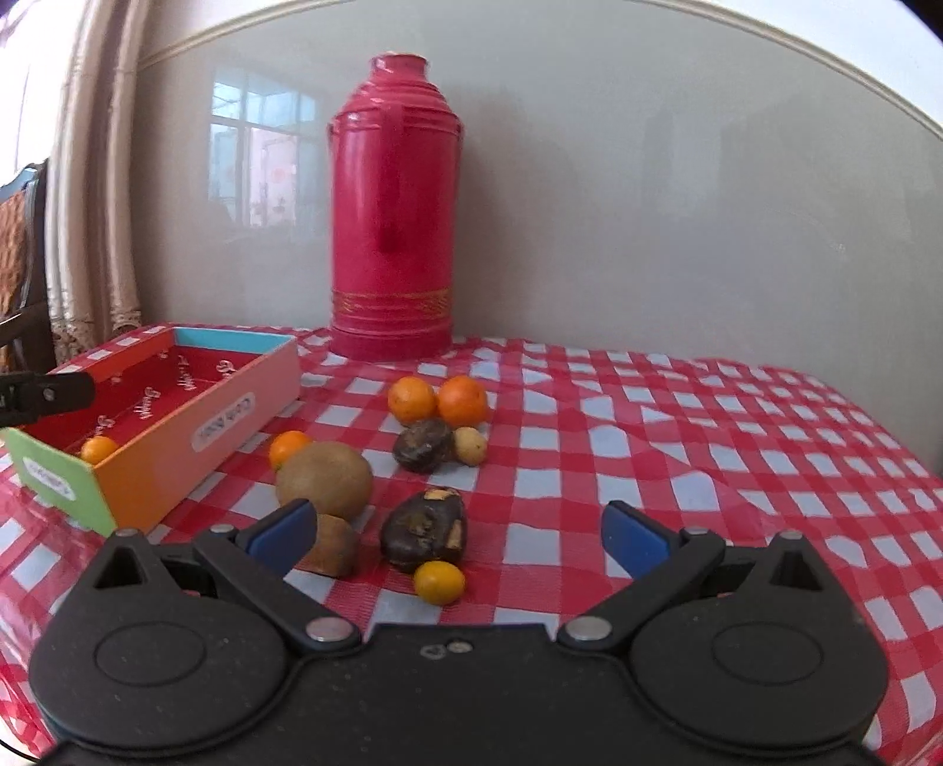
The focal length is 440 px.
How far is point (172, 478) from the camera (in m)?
0.210
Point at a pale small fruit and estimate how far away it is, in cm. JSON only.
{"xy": [470, 445], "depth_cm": 27.1}
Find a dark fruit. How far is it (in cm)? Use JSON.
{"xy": [426, 528], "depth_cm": 19.0}
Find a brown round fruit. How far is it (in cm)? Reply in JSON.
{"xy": [325, 481], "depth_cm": 20.1}
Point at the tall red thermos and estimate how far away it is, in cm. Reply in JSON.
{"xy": [392, 207], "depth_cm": 37.2}
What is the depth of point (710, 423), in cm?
34.2
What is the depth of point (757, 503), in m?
0.235
